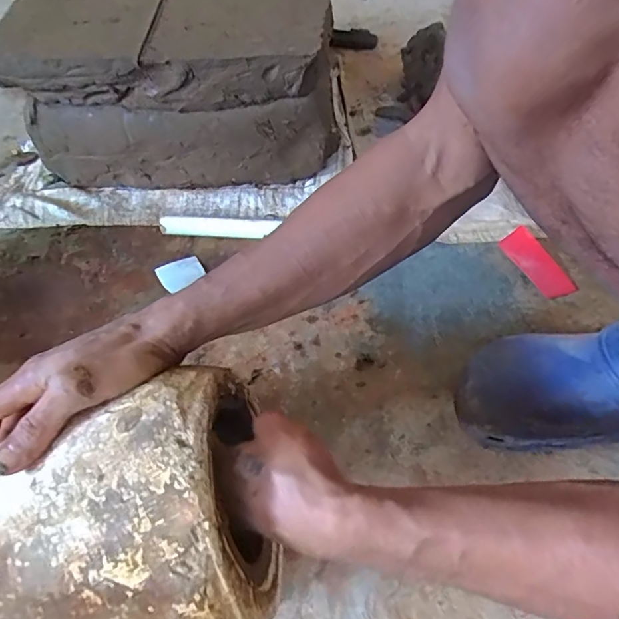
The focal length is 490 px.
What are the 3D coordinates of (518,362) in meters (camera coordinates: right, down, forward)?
(0.191, 0.048, 0.457)

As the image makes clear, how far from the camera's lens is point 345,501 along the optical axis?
0.902 ft

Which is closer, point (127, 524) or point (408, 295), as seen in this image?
point (127, 524)

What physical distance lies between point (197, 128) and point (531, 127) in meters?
0.483

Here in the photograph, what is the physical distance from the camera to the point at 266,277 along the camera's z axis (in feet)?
1.136

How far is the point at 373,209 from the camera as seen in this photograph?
34.9 centimetres

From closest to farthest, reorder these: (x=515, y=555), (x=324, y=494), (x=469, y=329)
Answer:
(x=515, y=555) → (x=324, y=494) → (x=469, y=329)

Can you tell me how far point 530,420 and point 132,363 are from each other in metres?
0.330

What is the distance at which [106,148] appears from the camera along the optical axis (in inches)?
26.06

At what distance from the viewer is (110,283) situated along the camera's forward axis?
0.605 m

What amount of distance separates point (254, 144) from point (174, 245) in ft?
0.558

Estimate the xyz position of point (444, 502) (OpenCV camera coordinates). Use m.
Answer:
(0.072, 0.102, 0.269)

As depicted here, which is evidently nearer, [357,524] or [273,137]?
[357,524]

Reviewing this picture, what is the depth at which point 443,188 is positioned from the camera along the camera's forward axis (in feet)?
1.177

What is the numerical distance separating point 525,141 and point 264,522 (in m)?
0.251

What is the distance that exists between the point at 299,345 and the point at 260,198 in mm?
252

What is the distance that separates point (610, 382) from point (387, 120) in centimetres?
53.7

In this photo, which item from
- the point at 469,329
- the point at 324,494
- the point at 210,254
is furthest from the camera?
the point at 210,254

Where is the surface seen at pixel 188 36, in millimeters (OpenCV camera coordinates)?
(-147, -330, 577)

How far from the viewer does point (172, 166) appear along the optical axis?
661 mm

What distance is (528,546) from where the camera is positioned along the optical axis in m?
0.248

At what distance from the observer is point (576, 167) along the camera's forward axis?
0.724 feet
